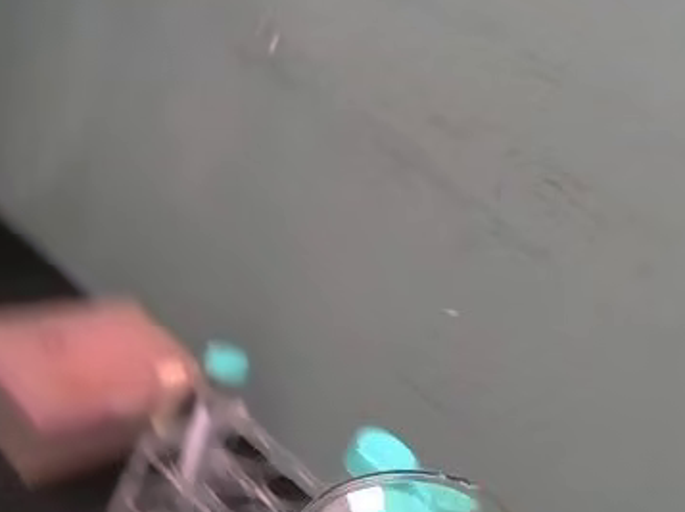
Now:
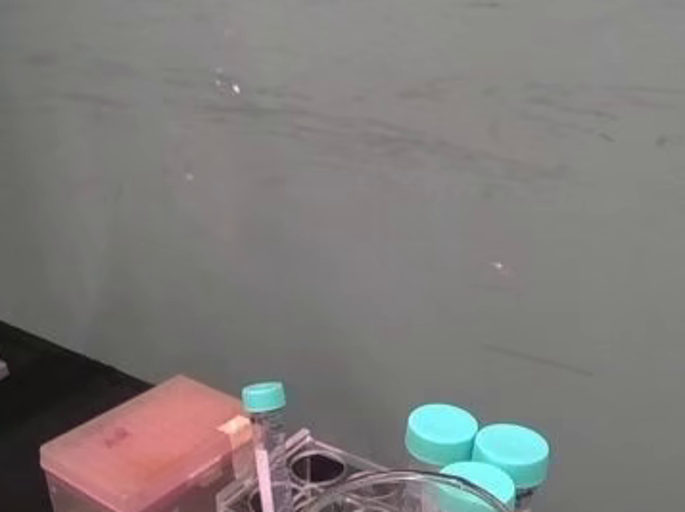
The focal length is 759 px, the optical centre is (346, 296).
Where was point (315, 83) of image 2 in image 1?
[354, 73]
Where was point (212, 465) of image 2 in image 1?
[135, 404]
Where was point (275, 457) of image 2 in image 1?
[215, 424]
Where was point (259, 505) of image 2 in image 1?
[180, 462]
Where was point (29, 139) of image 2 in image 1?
out of view
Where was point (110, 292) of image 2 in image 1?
[63, 180]
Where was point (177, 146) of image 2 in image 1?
[193, 72]
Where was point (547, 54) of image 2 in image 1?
[579, 144]
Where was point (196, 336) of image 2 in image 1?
[133, 258]
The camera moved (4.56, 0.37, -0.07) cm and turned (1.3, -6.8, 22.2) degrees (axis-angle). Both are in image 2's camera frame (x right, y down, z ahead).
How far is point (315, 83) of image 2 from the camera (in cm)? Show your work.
Match in image 1: (354, 73)
Lens distortion: small
Corrected for the turn = (354, 73) rotated by (-1.3, 6.8, -22.2) degrees = (360, 87)
Disparity in x = 360 - 315 = 45 px
Pixels from centre = 360 - 346 = 14 px
Depth = (focal length * move right - pixels from centre * move ahead) / disparity = (759 * 4.56 - 14 * (-0.07)) / 45 = (3461.04 - (-0.98)) / 45 = 3462.02 / 45 = 76.9 cm
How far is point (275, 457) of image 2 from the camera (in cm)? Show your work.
Match in image 1: (215, 424)
Lens distortion: small
Corrected for the turn = (215, 424) rotated by (-1.3, 6.8, -22.2) degrees = (365, 463)
Disparity in x = 365 - 275 = 90 px
Pixels from centre = 365 - 346 = 19 px
Depth = (focal length * move right - pixels from centre * move ahead) / disparity = (759 * 4.56 - 19 * (-0.07)) / 90 = (3461.04 - (-1.33)) / 90 = 3462.37 / 90 = 38.5 cm
